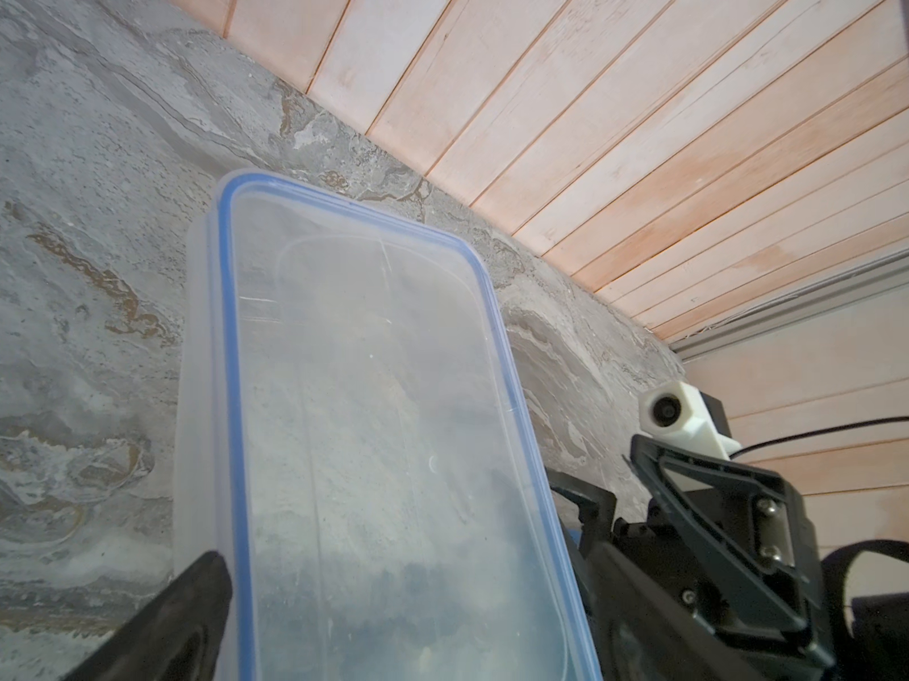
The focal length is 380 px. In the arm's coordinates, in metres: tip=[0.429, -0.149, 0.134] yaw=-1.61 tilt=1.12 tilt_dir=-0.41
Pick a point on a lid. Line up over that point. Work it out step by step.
Lid: at (403, 568)
Spot straight below the gripper: (257, 575)
Gap right in the picture ≈ 0.083 m
Gap up in the picture ≈ 0.004 m
Picture right, in the arm's axes = (cos(yaw), sin(yaw)) = (cos(-1.61), sin(-1.61)) = (-0.039, -0.999)
Picture up, in the arm's axes = (-sin(yaw), cos(yaw)) = (0.999, -0.039)
Move = gap right × picture right + gap up × picture up = 0.083 × (-0.039, -0.999) + 0.004 × (0.999, -0.039) = (0.001, -0.083) m
Target = tip + move = (0.429, -0.149) + (0.001, -0.083) = (0.430, -0.232) m
Length of the move = √(0.001² + (-0.083)²) = 0.083 m
Lined up to begin with (within 0.02 m)? 0.083 ≥ 0.02, so no
